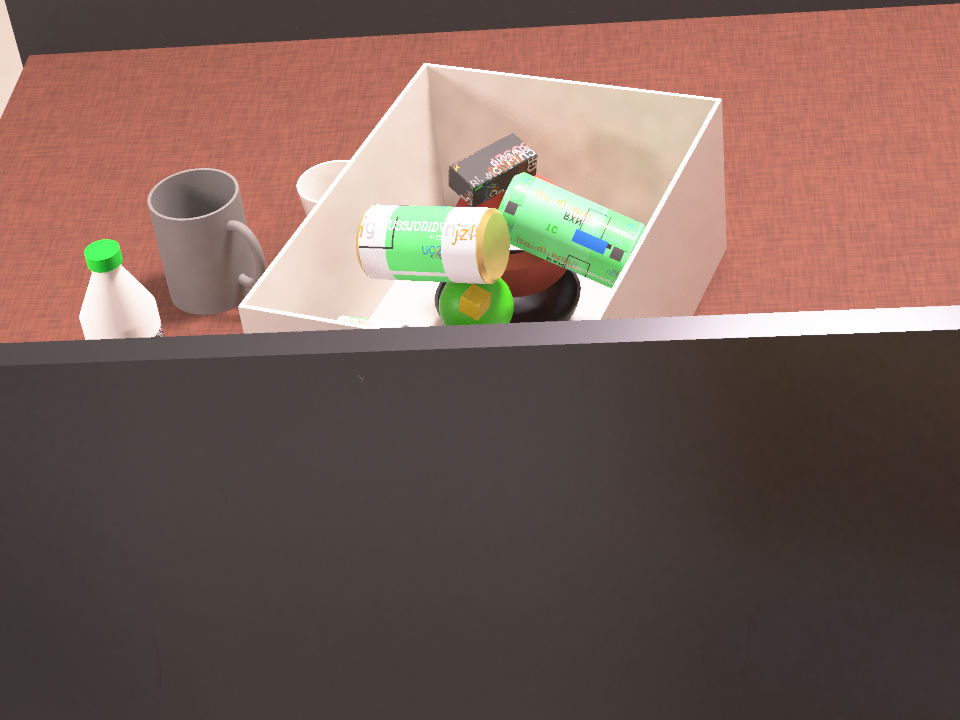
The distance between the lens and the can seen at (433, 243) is 5.8 ft.
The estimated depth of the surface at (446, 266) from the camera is 5.8 ft.
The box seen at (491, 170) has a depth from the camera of 6.2 ft.
